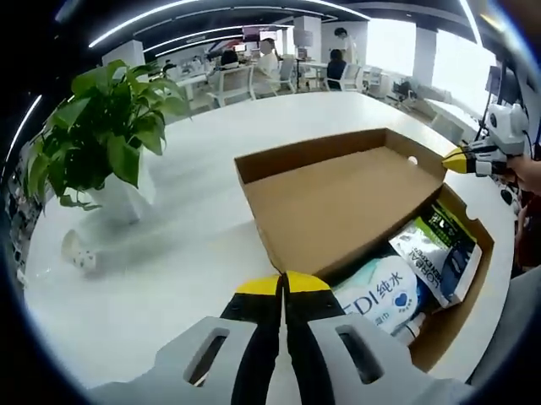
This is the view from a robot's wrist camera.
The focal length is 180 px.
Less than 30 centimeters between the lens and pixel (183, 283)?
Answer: yes
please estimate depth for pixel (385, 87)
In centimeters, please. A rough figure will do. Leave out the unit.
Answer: 332
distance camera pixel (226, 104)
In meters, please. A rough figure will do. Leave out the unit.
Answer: 1.89
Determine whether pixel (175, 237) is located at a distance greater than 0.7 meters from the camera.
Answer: no
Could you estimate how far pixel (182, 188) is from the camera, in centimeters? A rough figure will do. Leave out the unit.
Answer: 35
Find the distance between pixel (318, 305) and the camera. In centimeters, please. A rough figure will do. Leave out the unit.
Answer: 7
